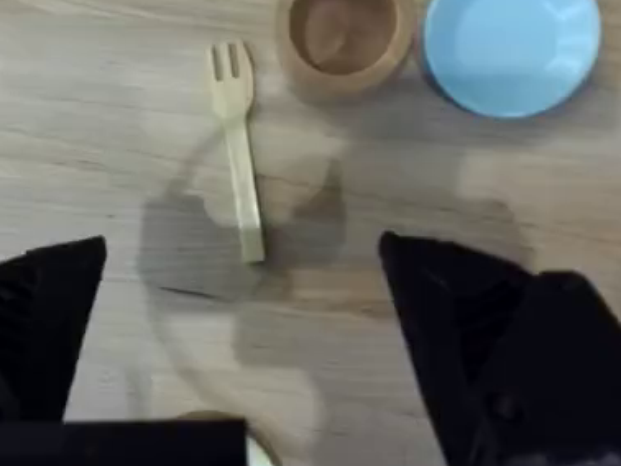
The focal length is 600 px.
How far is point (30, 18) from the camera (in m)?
0.319
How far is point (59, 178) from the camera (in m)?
0.319
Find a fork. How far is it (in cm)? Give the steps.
Position in the image: (237, 148)
Endpoints: (228, 41), (253, 263)
Size in the image = √((253 - 228)² + (263 - 41)²) = 223 px
Physical size ≈ 11.4 cm
Depth = focal length · physical size / size in the image = 600 · 11.4 / 223 = 30.7 cm
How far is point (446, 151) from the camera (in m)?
0.296
